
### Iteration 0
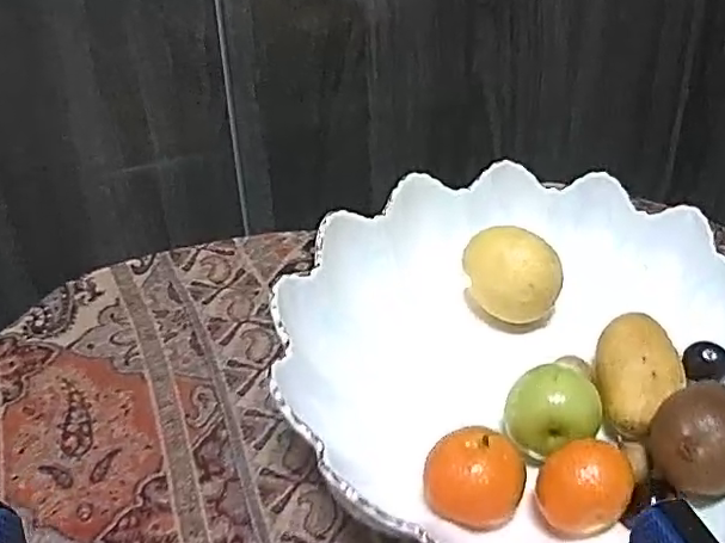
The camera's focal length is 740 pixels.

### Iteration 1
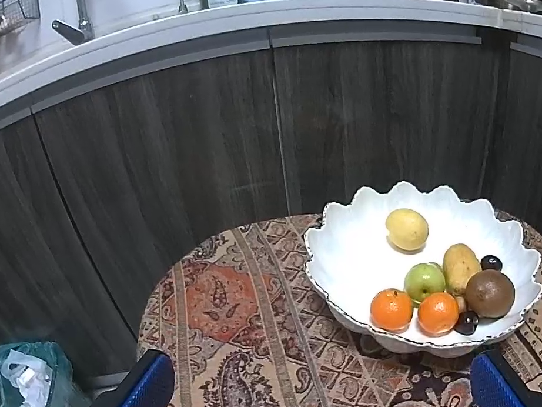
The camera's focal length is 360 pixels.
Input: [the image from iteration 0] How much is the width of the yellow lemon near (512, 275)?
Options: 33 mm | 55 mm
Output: 55 mm
